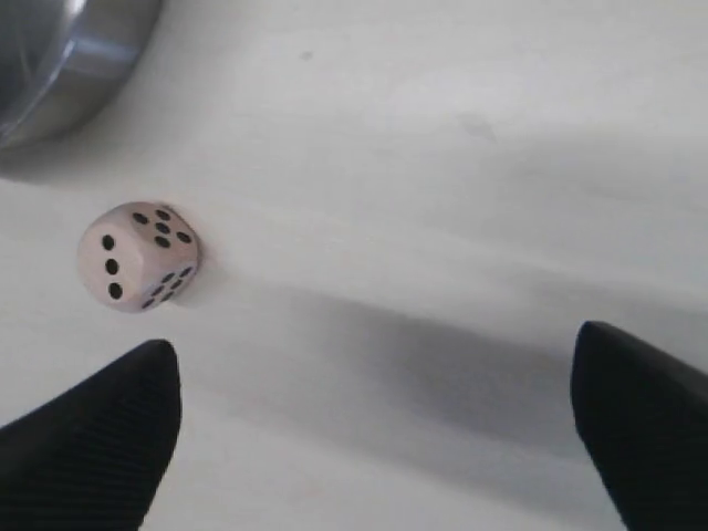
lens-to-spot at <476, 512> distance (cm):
18.0
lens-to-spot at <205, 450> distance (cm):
21.4
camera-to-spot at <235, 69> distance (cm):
18.7
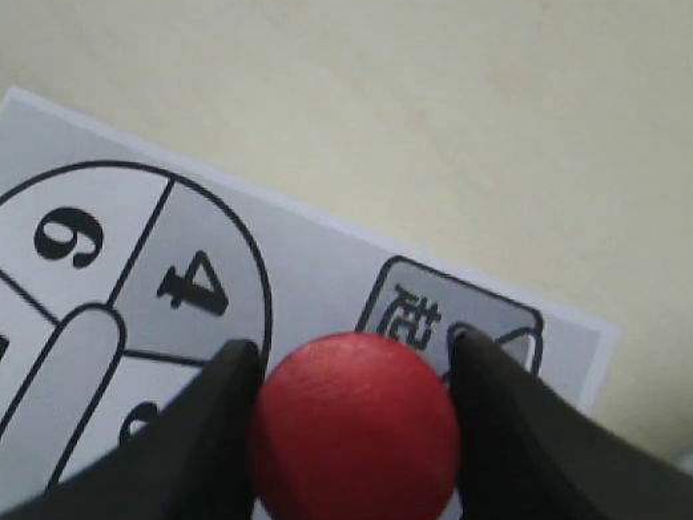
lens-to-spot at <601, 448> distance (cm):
7.8
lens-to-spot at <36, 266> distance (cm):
21.2
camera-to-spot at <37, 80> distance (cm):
22.6
